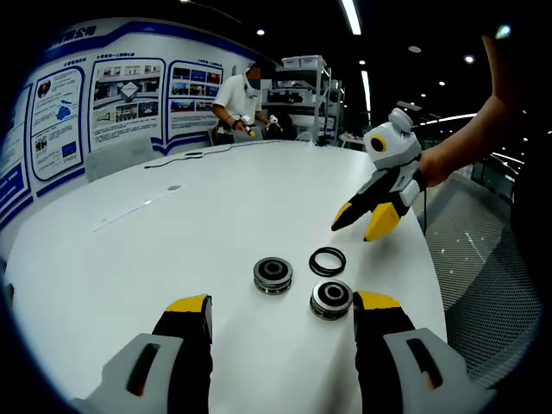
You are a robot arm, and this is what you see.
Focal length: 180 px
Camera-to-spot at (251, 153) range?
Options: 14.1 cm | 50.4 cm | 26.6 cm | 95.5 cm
95.5 cm
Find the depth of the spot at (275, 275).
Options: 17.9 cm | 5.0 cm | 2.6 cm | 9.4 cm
17.9 cm
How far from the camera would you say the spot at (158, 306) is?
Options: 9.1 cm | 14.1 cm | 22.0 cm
14.1 cm
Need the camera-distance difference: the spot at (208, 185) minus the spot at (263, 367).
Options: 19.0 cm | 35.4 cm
35.4 cm
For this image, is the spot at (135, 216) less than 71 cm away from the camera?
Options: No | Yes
Yes
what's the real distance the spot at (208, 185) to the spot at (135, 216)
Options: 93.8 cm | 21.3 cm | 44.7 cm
21.3 cm
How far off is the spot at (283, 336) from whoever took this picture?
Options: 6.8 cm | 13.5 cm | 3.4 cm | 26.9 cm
13.5 cm
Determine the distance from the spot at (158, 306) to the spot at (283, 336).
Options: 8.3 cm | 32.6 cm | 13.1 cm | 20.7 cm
13.1 cm
